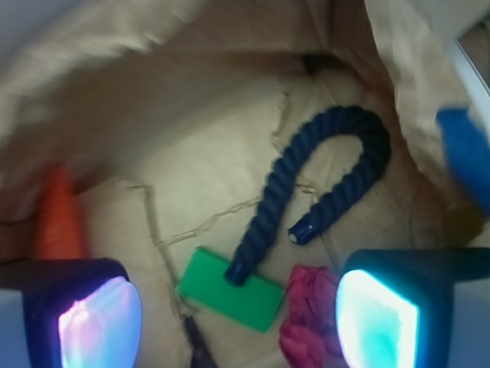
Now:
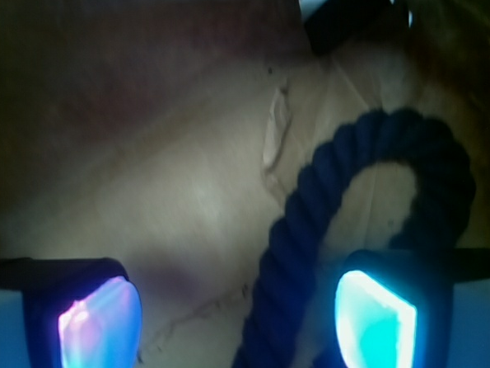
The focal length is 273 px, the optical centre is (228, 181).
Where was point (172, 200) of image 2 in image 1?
[220, 149]
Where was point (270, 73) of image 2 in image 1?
[281, 83]
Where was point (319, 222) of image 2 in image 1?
[299, 163]
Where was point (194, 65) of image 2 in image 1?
[238, 76]
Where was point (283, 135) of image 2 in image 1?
[285, 117]
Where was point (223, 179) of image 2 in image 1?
[249, 139]
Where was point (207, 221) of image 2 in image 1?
[239, 161]
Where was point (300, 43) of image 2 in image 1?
[298, 66]
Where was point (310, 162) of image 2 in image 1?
[298, 132]
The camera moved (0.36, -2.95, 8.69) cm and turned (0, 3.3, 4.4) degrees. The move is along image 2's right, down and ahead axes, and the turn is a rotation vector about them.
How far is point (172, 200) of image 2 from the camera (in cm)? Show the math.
Same point in image 1: (220, 149)
Lens distortion: small
Corrected for the turn = (220, 149) rotated by (0, -3.3, -4.4) degrees = (202, 150)
Disparity in y = 150 - 200 = -50 px
Pixels from centre = 150 - 181 = -31 px
Depth = (focal length * move down - pixels from centre * move ahead) / disparity = (273 * (-2.95) - (-31) * 8.69) / (-50) = (-805.35 - (-269.39)) / (-50) = -535.96 / (-50) = 10.7 cm
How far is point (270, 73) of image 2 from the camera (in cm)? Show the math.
Same point in image 1: (281, 83)
Lens distortion: small
Corrected for the turn = (281, 83) rotated by (0, -3.3, -4.4) degrees = (257, 81)
Disparity in x = 257 - 270 = -13 px
Pixels from centre = 257 - 228 = 29 px
Depth = (focal length * move right - pixels from centre * move ahead) / disparity = (273 * 0.36 - 29 * 8.69) / (-13) = (98.28 - 252.01) / (-13) = -153.73 / (-13) = 11.8 cm
